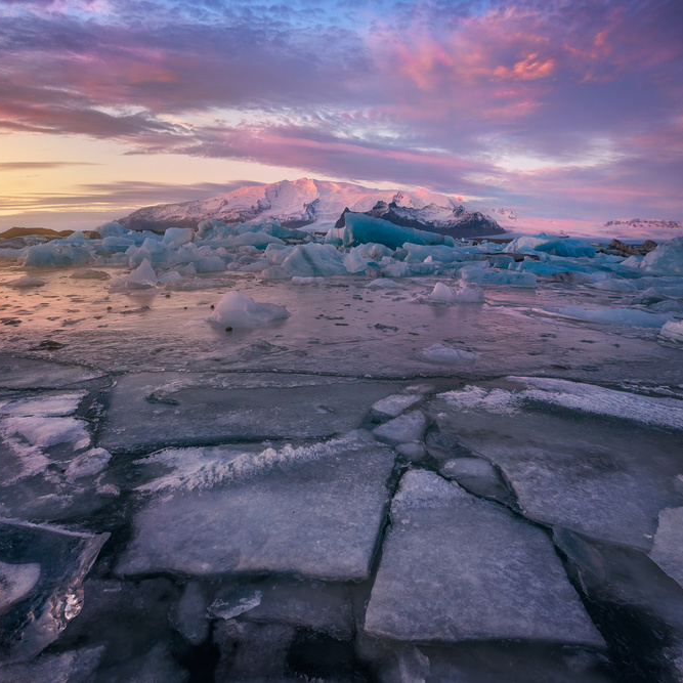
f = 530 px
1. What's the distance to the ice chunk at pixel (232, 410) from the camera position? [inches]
112.9 in
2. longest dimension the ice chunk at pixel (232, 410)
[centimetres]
160.8 cm
